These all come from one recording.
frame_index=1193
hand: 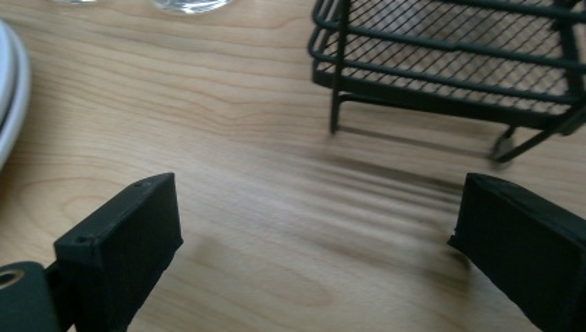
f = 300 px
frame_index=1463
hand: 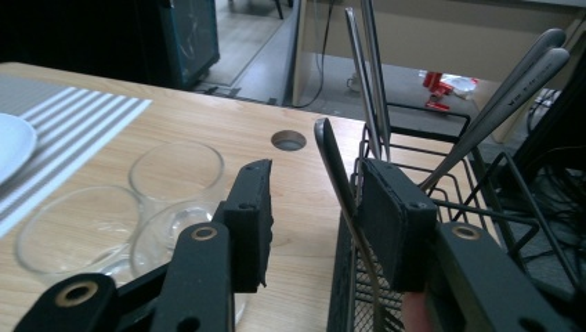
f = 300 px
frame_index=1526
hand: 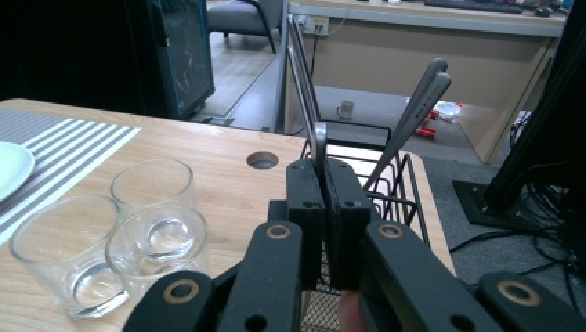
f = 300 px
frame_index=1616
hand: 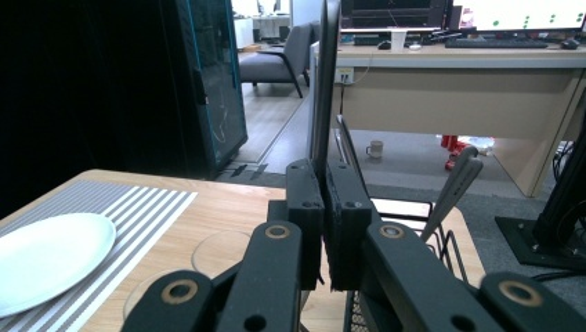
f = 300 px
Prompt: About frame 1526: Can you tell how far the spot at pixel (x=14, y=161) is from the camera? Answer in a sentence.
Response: That's 16.3 inches.

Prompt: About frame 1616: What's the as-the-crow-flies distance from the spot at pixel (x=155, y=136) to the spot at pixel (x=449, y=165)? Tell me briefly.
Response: Approximately 69.2 inches.

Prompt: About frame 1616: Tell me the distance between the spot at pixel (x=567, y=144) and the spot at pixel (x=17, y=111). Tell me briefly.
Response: approx 99.8 inches

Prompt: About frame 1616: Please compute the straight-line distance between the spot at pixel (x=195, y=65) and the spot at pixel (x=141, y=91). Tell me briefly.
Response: ~11.4 inches

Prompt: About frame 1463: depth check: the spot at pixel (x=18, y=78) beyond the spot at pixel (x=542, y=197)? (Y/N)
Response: N.

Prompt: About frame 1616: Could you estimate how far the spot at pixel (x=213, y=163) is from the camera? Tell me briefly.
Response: Roughly 70.5 inches from the viewpoint.

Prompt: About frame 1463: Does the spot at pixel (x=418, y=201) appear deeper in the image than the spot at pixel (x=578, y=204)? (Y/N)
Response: N.

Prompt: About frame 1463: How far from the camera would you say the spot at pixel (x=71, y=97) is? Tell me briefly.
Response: Estimated at 18.4 inches.

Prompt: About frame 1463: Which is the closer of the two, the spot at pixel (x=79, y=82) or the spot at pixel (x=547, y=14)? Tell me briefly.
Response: The spot at pixel (x=79, y=82).

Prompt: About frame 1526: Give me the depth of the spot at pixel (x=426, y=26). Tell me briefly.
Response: 54.1 inches.

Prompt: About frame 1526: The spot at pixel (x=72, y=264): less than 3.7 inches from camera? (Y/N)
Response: N.

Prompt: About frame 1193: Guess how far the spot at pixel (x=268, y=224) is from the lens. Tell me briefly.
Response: Estimated at 4.2 inches.

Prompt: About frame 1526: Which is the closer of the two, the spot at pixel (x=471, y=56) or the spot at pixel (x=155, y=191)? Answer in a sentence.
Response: The spot at pixel (x=155, y=191) is closer.

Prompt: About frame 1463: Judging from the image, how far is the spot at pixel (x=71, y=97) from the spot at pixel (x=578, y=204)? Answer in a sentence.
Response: The distance is about 66.4 inches.

